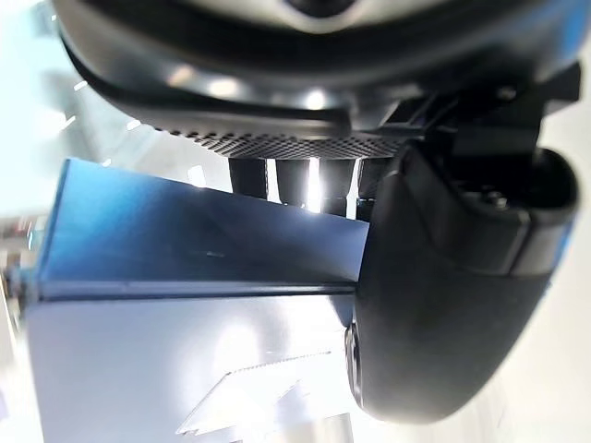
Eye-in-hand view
> Compute the depth of the spot at pixel (x=240, y=349) in camera coordinates.
7.7 centimetres
> Compute the depth of the spot at pixel (x=289, y=237) in camera coordinates.
8.8 centimetres
> Compute the depth of the spot at pixel (x=301, y=305) in camera coordinates.
7.4 centimetres
> Compute the depth of the spot at pixel (x=239, y=325) in camera coordinates.
7.1 centimetres
> Compute the depth of the spot at pixel (x=407, y=226) in camera coordinates.
5.0 centimetres
